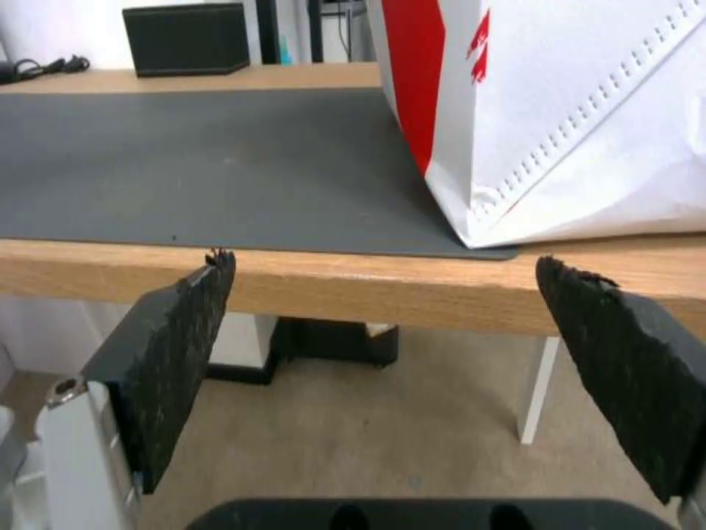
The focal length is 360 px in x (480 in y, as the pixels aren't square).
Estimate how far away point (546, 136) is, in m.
0.20
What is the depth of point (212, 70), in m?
0.72
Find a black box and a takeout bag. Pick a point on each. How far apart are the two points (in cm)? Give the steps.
Black box: pixel (199, 39), depth ≈ 69.8 cm
Takeout bag: pixel (550, 115), depth ≈ 19.7 cm
Gap in the image plane ≈ 49.5 cm
Depth gap = 69.8 − 19.7 = 50.1 cm
Distance = √(gap in the image plane² + depth gap²) = √(49.5² + 50.1²) = 70.4 cm
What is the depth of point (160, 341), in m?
0.09
